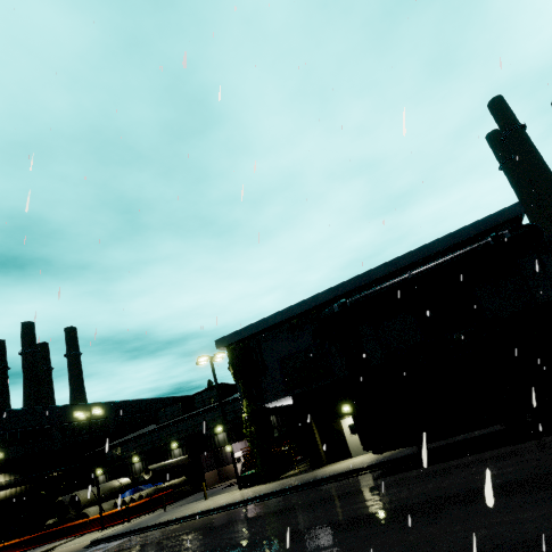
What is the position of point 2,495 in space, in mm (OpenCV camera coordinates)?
(-29109, 23943, 40348)

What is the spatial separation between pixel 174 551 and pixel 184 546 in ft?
1.31

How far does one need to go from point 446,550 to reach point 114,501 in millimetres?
39661

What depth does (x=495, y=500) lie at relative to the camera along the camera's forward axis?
770 cm

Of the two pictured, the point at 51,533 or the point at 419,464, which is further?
the point at 51,533

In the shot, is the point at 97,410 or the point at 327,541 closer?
the point at 327,541

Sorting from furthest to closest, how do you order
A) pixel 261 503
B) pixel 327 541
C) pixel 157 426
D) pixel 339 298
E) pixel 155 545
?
pixel 157 426, pixel 339 298, pixel 261 503, pixel 155 545, pixel 327 541

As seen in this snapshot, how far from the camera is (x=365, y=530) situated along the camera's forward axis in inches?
343

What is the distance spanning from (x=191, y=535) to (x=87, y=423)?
43.0 metres

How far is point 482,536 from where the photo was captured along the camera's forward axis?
619cm

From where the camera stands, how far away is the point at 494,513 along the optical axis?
22.9ft

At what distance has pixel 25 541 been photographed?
113ft

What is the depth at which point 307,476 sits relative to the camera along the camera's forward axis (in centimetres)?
2034

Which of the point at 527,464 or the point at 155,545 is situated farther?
the point at 155,545

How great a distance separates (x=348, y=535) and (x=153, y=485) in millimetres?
38256

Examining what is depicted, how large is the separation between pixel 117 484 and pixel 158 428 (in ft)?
21.2

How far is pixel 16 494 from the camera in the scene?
1627 inches

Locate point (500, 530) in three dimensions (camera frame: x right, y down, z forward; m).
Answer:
(4.29, 4.89, 6.15)

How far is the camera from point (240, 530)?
44.5 ft

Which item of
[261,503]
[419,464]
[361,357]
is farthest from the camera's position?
[361,357]

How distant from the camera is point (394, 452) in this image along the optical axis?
18284 millimetres

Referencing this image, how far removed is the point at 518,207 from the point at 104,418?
57.1m

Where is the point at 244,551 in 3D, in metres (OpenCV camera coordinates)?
(-0.94, 8.55, 10.67)
